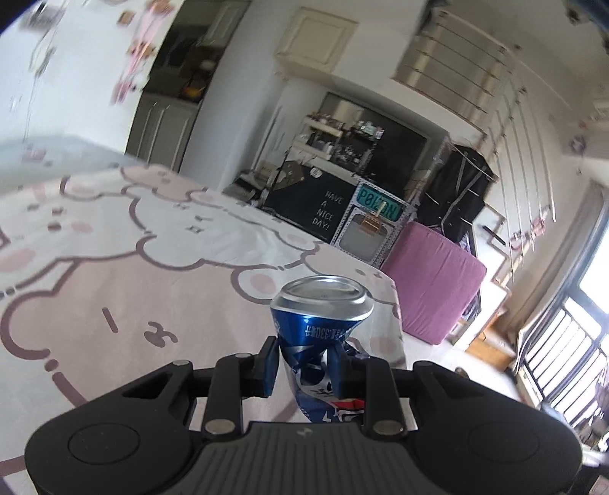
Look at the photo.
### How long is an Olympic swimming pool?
50 metres

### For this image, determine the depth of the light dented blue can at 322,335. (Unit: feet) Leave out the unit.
0.4

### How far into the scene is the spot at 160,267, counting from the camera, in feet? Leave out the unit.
1.1

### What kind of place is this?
It is a bright, lived-in home interior with a staircase and a large window.

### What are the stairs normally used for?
Walking between floors

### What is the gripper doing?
It is gripping a crushed drink can, perhaps to move it or throw it away.

